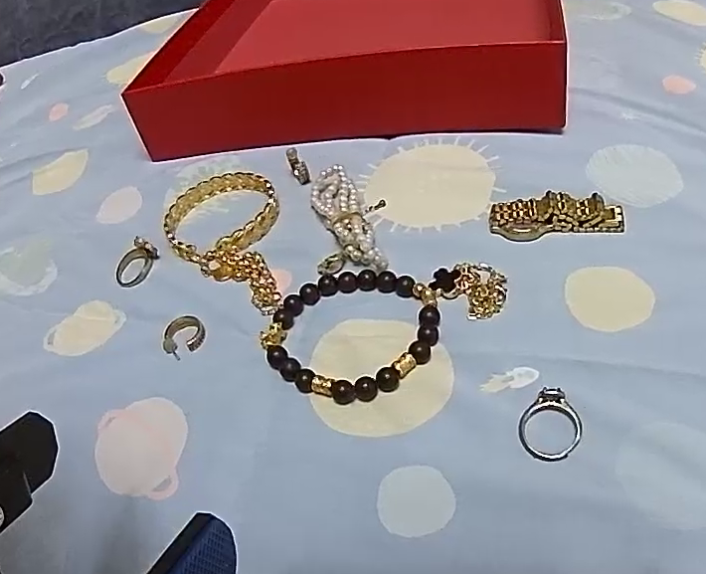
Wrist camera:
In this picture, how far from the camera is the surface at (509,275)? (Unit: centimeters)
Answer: 23.5 centimeters
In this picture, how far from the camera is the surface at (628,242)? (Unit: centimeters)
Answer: 23.3 centimeters
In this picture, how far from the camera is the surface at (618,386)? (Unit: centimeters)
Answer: 18.9 centimeters
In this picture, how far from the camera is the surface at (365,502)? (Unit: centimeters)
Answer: 18.3 centimeters
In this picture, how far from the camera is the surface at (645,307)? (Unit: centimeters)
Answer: 20.9 centimeters
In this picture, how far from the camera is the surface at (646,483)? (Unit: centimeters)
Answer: 16.4 centimeters
